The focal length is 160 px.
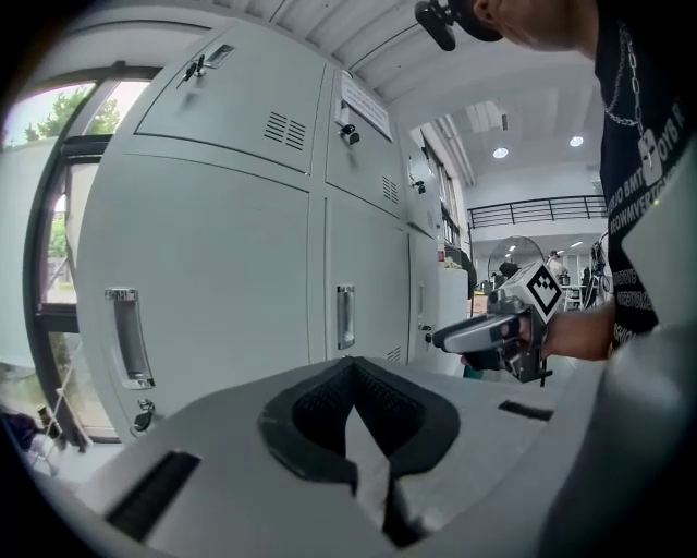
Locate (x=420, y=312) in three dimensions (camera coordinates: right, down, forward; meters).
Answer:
(0.230, 0.112, 0.503)

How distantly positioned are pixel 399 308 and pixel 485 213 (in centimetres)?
694.0

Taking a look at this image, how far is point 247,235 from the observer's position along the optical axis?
0.586 feet

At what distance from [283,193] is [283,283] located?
0.128 metres

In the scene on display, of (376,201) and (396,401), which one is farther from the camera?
(376,201)

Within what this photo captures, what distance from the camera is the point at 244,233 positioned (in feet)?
0.576

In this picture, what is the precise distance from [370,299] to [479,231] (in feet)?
22.336

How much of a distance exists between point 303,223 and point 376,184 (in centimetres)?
23.5

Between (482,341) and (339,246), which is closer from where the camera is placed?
(482,341)

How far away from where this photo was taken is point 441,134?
127.28 inches

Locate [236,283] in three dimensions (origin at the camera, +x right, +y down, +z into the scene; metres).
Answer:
(-0.132, 0.007, 0.170)

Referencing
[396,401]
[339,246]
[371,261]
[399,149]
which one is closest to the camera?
[396,401]

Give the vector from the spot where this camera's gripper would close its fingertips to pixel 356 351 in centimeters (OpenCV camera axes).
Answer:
(0.5, 9.0, 19.2)

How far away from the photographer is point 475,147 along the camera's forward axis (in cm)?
369.1

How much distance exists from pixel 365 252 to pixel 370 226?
6.2 centimetres

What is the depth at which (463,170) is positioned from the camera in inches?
177.75

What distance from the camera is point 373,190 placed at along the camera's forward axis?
351 millimetres

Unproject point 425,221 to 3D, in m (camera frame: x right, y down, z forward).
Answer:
(0.279, -0.207, 0.560)

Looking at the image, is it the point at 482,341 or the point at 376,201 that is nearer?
the point at 482,341

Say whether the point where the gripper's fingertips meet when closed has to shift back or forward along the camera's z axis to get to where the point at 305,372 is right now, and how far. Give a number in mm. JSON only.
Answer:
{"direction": "back", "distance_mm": 28}

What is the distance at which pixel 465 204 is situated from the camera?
524.9cm

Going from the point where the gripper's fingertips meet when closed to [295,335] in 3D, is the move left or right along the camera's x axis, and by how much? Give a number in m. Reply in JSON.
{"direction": "left", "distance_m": 0.085}

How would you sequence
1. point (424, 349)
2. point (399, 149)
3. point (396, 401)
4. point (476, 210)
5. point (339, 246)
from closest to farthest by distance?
point (396, 401) < point (339, 246) < point (399, 149) < point (424, 349) < point (476, 210)

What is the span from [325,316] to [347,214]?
188 millimetres

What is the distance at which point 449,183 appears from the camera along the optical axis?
4.666 m

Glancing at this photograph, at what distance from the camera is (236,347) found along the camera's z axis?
0.542 feet

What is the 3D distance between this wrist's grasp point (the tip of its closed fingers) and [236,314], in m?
0.152
